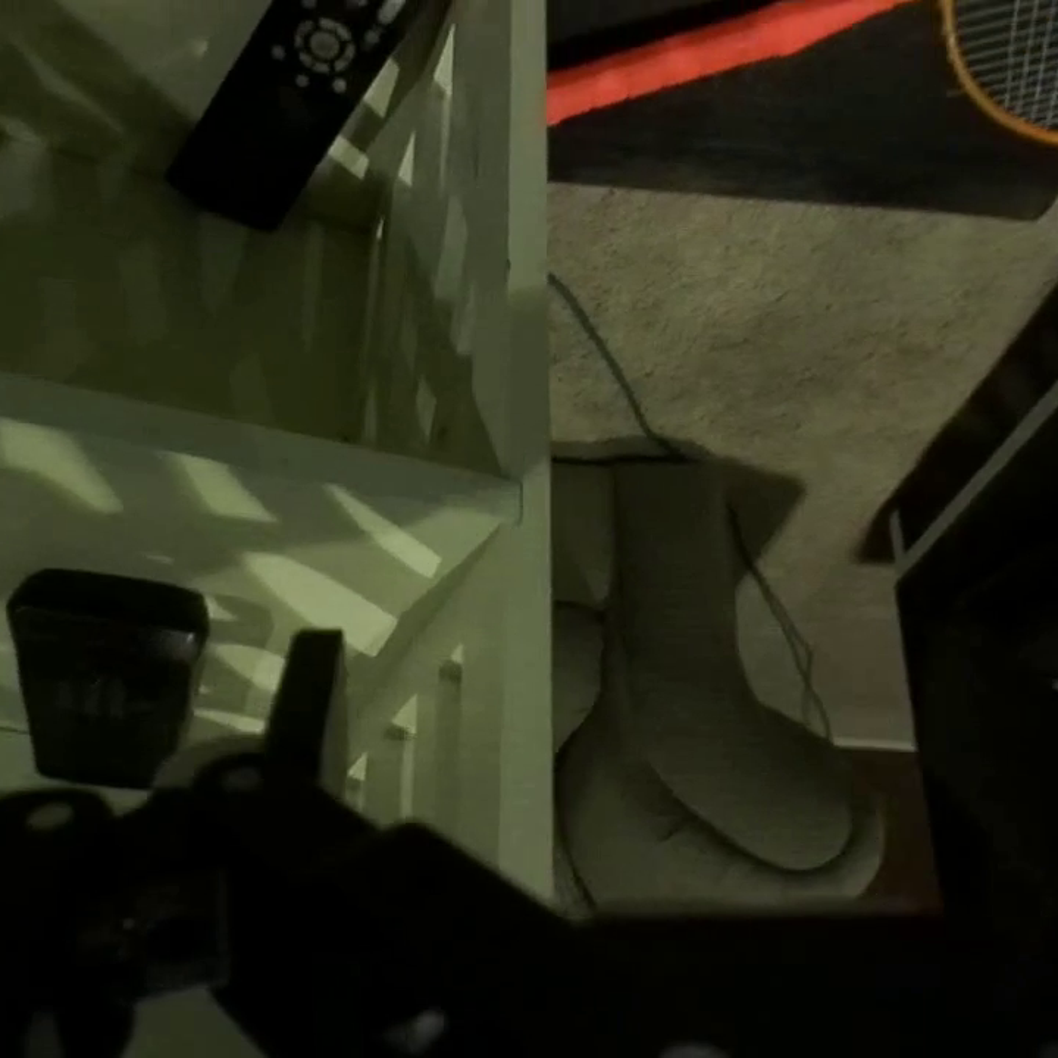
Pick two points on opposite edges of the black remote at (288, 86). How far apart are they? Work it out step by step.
Actual size ≈ 5.5 cm
Edges: (240, 54), (344, 124)
Apparent size = √((344 − 240)² + (124 − 54)²) = 125 px
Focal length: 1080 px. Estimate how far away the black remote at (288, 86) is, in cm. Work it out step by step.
Depth = focal length × actual size ÷ apparent size = 1080 × 5.5 ÷ 125 = 47.5 cm
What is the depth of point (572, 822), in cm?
149.5
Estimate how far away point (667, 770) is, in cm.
133.8
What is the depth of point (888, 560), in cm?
185.3
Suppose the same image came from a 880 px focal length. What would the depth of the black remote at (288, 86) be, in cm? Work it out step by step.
Depth = focal length × actual size ÷ apparent size = 880 × 5.5 ÷ 125 = 38.7 cm
